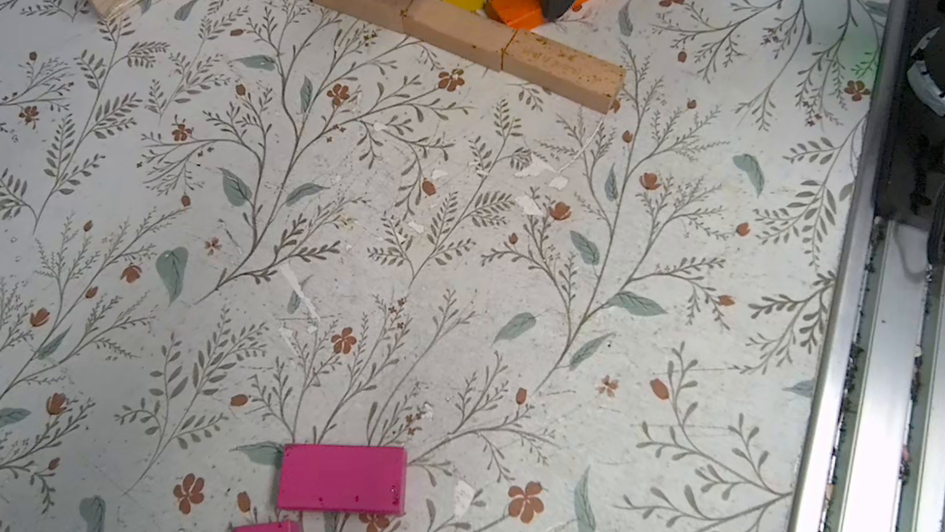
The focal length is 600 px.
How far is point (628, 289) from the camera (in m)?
0.33
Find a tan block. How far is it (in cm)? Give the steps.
Pixel: (574, 74)
Edge pixels: (505, 49), (618, 92)
Span in pixels = √((618 − 505)² + (92 − 49)²) = 121 px
Actual span ≈ 7.5 cm
Distance from the camera = focal length × actual span / span in pixels = 600 × 7.5 / 121 = 37.2 cm
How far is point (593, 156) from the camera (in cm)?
36.4
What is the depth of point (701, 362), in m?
0.31
